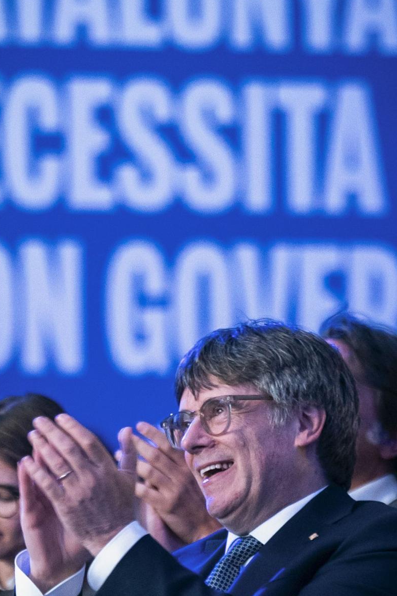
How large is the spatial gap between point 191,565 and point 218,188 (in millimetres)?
5003

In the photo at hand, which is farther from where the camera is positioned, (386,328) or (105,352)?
(105,352)

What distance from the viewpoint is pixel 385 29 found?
951 cm

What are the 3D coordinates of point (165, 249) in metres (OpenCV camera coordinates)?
(-0.13, -0.19, 9.25)

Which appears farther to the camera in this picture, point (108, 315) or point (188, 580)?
point (108, 315)

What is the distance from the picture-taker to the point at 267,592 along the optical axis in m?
3.67

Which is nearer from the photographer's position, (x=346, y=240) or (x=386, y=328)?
(x=386, y=328)

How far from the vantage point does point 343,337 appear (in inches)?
228

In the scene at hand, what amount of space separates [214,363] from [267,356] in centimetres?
10

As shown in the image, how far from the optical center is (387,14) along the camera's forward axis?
9.51 meters

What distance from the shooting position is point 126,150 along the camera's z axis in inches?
362

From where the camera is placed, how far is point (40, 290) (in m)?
9.10

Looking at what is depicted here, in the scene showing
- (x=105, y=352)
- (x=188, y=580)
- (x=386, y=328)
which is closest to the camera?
(x=188, y=580)

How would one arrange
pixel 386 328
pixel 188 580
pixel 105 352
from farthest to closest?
pixel 105 352
pixel 386 328
pixel 188 580

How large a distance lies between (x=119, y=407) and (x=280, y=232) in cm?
92

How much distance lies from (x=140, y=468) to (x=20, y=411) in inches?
40.2

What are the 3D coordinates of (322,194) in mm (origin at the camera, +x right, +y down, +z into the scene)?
(480, -400, 9323)

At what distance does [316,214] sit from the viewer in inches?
366

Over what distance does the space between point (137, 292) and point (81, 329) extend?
0.26 m

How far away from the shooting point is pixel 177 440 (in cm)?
436

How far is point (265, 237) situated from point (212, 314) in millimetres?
388

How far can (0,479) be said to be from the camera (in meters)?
5.79

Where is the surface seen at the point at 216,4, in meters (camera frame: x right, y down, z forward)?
(0.07, -1.15, 9.42)
